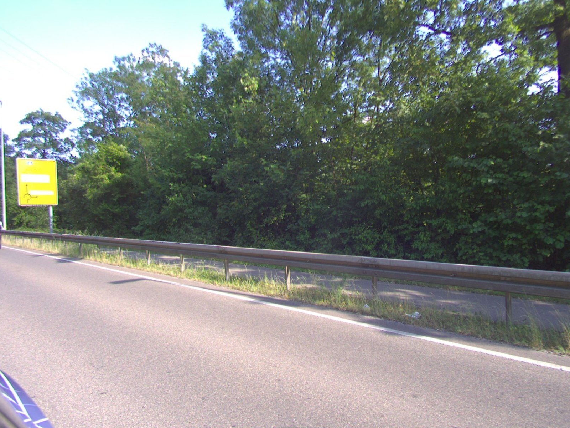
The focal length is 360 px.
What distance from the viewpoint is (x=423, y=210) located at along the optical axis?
28.3 feet

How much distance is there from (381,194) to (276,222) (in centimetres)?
424

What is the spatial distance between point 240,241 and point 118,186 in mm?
12197

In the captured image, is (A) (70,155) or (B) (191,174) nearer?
(B) (191,174)

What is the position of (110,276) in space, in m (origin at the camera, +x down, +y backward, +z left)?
(1.58, -9.30, 4.51)

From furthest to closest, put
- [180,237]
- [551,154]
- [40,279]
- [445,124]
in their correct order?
[180,237], [40,279], [445,124], [551,154]

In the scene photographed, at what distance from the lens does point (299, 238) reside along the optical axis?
12146mm

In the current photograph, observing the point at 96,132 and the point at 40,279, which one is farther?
the point at 96,132

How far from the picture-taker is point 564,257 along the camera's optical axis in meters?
7.39

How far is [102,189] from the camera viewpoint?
69.4 feet

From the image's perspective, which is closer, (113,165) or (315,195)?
(315,195)

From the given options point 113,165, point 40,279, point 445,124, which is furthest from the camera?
point 113,165

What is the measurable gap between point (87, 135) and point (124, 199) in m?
22.8

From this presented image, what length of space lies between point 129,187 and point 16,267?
1154 cm

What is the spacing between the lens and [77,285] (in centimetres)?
832

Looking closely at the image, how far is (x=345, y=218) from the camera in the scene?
417 inches

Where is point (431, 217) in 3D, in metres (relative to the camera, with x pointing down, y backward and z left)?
(0.07, -8.75, -3.65)

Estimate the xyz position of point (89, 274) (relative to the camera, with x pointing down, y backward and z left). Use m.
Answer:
(1.59, -9.79, 5.30)

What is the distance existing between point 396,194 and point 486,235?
2201 mm

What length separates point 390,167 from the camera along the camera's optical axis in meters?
9.84

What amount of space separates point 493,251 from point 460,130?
9.88 feet

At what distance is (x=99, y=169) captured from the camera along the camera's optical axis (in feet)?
70.1

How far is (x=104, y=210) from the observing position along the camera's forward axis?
21.8 meters
